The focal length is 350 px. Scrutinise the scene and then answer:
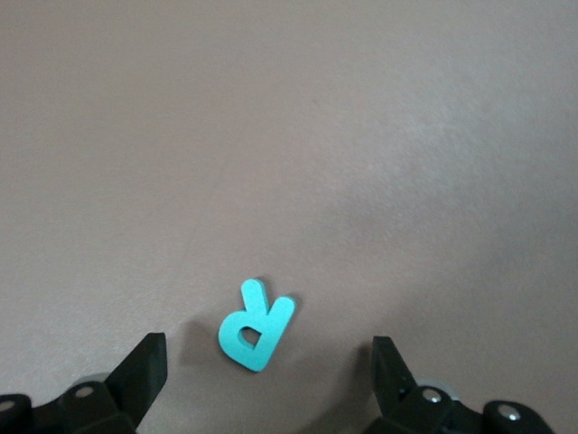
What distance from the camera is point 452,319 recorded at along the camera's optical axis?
15.2 cm

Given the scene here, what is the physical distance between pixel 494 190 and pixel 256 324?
0.123 m

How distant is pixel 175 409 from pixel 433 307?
0.397 feet

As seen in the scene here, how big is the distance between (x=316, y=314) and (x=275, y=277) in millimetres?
25

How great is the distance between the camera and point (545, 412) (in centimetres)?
14.4

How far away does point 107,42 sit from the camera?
0.182 m

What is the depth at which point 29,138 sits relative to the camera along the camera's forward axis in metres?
0.176

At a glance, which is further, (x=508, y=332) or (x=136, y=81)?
(x=136, y=81)

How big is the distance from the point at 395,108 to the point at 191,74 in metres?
0.103

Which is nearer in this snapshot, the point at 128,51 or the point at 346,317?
the point at 346,317

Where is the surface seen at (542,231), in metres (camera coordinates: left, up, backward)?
(-0.113, -0.005, -0.156)

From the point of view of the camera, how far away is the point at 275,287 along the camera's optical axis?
158mm

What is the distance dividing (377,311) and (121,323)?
11.6 cm

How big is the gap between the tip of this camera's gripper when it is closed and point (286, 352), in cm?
1.4

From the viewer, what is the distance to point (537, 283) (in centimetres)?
15.2

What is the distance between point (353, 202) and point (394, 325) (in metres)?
0.057

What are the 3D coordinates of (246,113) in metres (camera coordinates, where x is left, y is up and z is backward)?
(0.023, 0.053, -0.172)

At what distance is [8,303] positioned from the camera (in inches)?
6.43

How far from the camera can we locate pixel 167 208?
0.547ft

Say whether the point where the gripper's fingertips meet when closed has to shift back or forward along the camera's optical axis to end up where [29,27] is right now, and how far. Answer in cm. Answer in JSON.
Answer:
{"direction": "forward", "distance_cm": 2.2}

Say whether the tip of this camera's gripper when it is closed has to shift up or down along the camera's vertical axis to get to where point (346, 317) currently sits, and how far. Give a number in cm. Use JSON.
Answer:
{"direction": "up", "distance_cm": 2.0}

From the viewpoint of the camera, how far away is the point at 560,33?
17.0 cm

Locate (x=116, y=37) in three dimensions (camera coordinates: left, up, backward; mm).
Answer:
(92, 96, -183)

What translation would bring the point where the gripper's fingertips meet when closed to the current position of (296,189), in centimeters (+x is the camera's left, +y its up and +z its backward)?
(-1.3, 7.7, 0.0)
